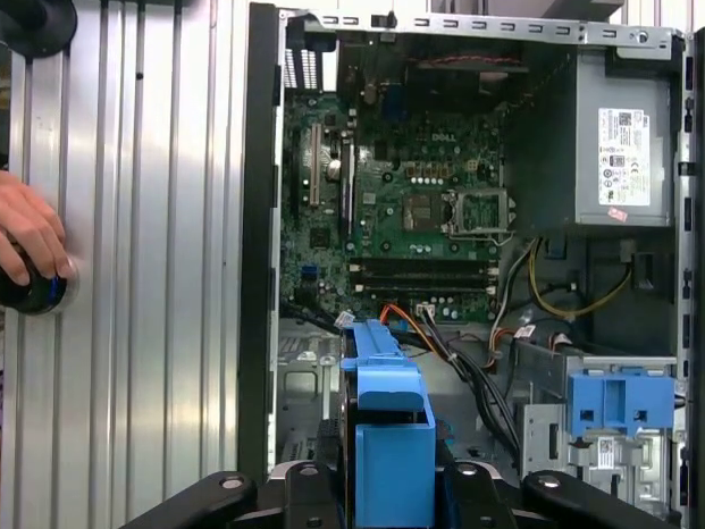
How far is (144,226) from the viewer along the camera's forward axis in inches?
19.51

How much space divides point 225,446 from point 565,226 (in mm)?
412

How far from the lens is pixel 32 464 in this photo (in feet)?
1.575

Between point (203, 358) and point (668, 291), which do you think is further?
point (203, 358)

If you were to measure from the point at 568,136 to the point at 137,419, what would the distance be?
51.1cm

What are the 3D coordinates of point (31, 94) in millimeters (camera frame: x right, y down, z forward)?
(-356, -188, 494)

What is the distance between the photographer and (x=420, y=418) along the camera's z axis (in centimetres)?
12.5

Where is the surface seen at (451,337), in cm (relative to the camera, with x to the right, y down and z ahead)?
(10.9, 8.1, 49.9)

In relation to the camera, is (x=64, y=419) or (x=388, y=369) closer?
(x=388, y=369)

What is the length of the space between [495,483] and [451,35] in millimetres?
324

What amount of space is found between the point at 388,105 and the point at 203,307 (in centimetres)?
29.7

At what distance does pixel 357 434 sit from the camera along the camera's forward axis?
116 mm

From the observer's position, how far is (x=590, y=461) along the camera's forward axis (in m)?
0.349

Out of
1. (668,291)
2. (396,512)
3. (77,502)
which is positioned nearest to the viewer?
(396,512)

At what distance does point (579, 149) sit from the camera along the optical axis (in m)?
0.359

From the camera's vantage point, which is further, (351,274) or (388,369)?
(351,274)

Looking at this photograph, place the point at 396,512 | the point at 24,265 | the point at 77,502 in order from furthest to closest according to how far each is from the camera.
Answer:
1. the point at 77,502
2. the point at 24,265
3. the point at 396,512

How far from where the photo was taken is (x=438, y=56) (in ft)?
1.158

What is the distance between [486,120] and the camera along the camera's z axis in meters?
0.501

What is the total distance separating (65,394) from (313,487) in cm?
49.4

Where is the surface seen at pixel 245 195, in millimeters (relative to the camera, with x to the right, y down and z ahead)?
(-77, -50, 327)

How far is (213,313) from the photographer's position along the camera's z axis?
1.630 feet

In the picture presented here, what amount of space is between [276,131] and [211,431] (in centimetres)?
34.0
